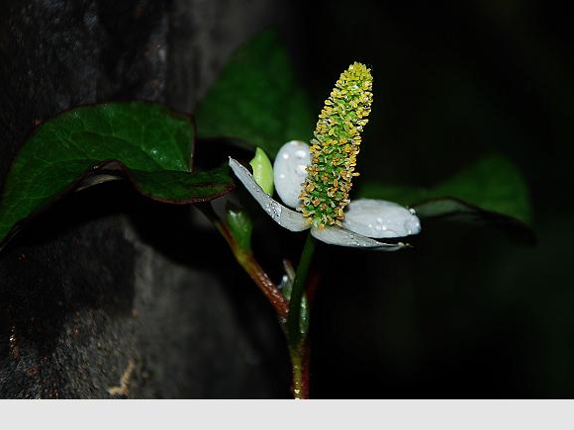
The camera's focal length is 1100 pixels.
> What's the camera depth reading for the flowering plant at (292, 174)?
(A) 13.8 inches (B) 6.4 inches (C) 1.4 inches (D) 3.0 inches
(B)
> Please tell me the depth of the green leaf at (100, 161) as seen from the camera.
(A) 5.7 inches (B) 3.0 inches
(A)
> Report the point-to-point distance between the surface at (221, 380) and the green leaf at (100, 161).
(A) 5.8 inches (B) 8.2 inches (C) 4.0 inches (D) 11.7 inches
(C)
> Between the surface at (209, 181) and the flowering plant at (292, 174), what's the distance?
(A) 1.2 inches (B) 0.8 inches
(B)
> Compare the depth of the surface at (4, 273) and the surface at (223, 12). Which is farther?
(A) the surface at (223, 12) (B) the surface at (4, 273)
(A)
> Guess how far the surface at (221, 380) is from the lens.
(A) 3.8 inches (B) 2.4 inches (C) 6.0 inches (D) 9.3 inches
(D)
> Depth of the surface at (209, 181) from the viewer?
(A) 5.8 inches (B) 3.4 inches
(A)
